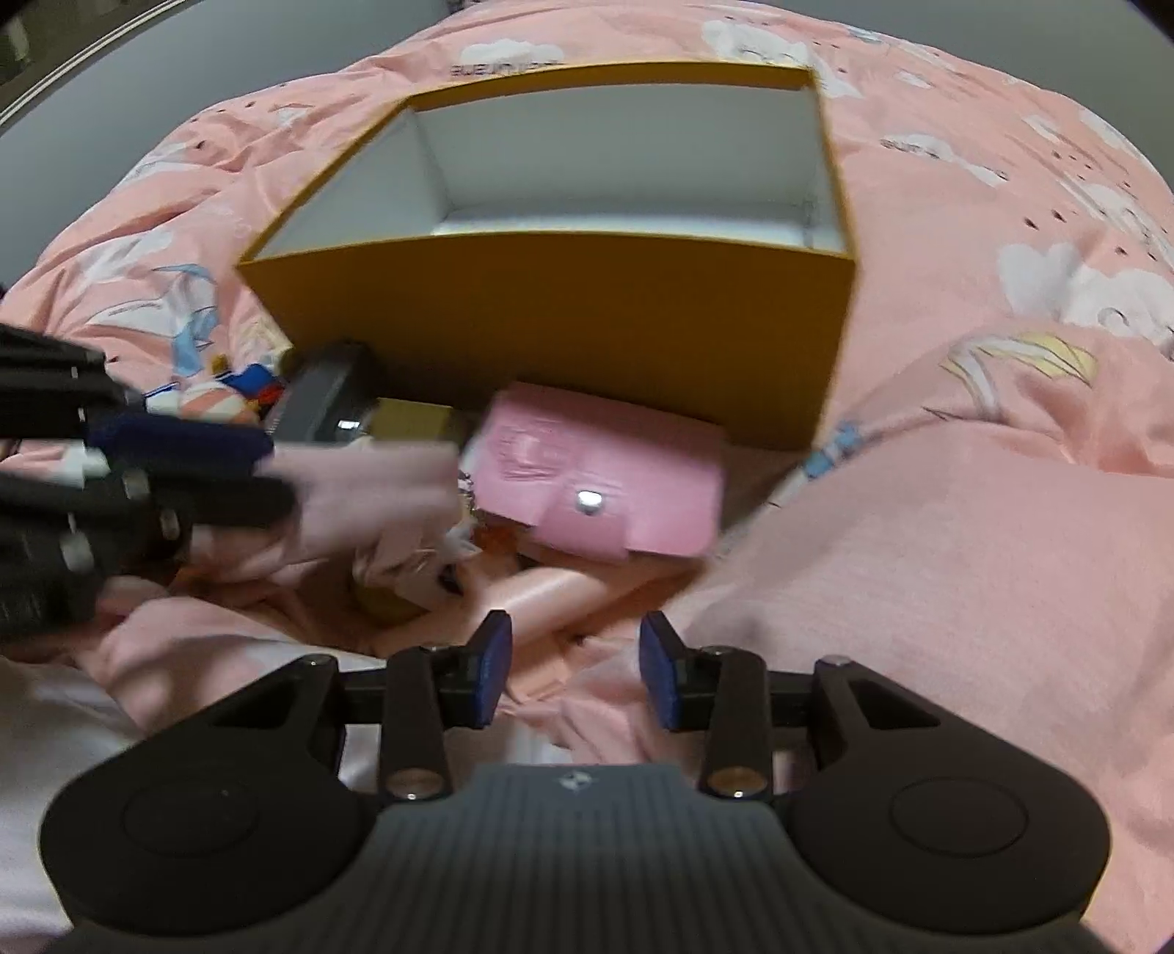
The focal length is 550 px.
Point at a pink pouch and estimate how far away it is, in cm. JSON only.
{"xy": [605, 478], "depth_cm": 22.7}
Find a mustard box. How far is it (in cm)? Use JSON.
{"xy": [585, 276], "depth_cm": 19.7}
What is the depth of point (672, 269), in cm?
18.2
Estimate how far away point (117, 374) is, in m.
0.27
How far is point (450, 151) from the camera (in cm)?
36.7
